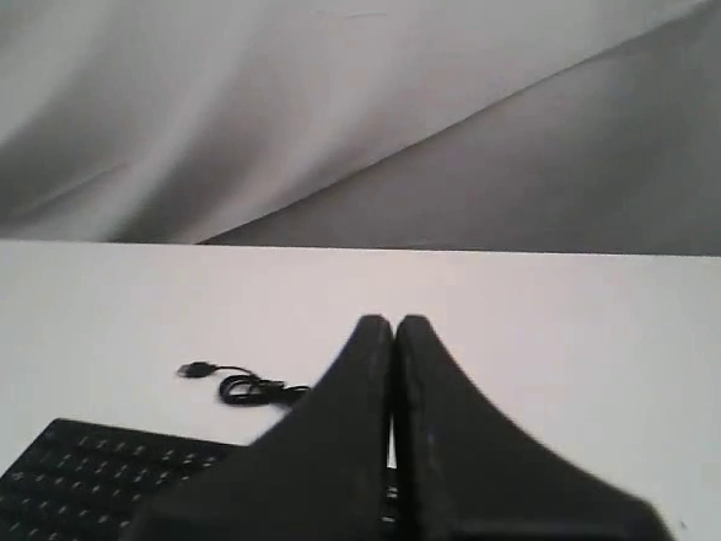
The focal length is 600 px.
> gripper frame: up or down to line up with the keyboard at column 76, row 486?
down
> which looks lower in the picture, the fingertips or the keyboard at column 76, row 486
the keyboard at column 76, row 486
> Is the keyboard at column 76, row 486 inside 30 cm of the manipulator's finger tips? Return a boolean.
false
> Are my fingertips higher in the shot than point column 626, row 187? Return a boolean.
false
